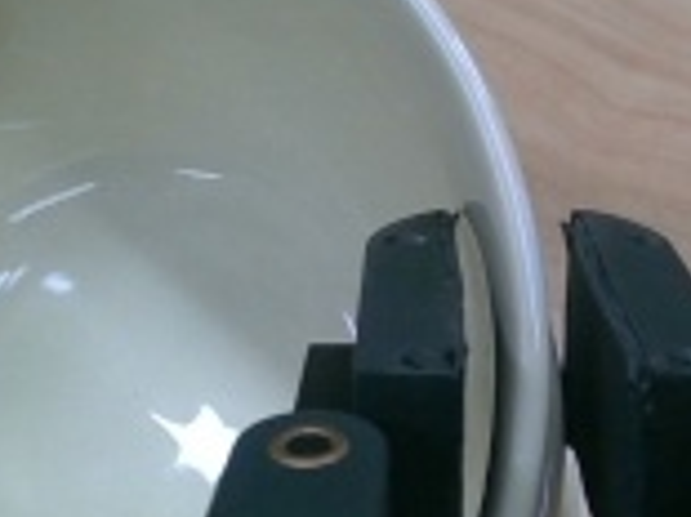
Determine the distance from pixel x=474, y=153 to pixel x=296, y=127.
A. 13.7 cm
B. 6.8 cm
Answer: B
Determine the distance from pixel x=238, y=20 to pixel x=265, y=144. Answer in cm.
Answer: 2.4 cm
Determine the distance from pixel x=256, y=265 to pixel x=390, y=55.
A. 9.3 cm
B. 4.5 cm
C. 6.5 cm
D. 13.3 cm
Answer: C
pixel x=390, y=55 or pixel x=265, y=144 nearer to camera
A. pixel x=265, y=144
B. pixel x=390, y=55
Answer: B
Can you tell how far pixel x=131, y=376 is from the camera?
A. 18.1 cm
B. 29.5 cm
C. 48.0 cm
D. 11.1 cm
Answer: A
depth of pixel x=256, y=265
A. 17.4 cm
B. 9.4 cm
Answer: A
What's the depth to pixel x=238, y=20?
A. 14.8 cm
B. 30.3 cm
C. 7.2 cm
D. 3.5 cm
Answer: A
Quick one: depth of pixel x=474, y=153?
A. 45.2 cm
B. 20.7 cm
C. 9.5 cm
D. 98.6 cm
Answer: C
